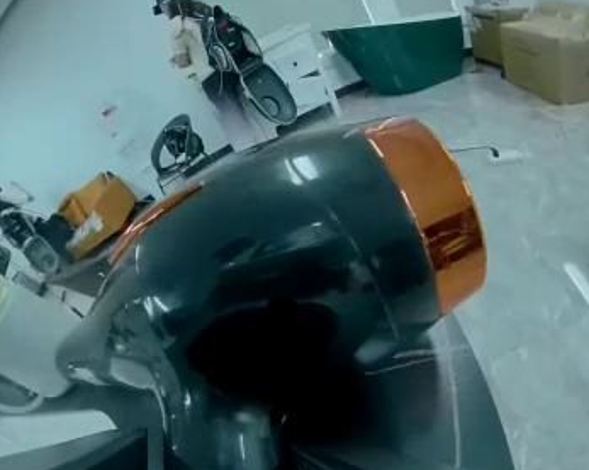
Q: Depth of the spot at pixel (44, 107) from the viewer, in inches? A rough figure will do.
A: I'd estimate 77 inches.
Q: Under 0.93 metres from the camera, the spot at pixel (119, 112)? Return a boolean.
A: false
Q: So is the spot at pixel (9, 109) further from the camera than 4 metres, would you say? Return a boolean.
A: false
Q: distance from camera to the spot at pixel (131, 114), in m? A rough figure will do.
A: Maybe 2.36 metres.
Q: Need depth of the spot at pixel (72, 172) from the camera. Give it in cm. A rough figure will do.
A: It's about 243 centimetres away.
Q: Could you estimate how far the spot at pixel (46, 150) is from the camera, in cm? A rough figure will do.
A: I'd say 219 centimetres.
